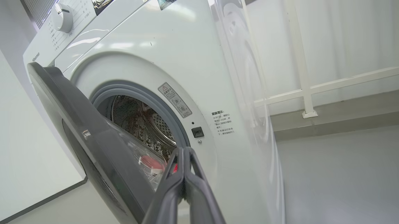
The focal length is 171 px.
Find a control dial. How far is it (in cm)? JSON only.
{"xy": [63, 17], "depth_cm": 29.6}
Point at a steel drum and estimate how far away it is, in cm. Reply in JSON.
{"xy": [143, 122], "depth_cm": 75.3}
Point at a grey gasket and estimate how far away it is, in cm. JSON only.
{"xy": [136, 91], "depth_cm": 38.3}
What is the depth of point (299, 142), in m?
0.939
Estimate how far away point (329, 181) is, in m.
0.661
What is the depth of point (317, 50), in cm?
91.3
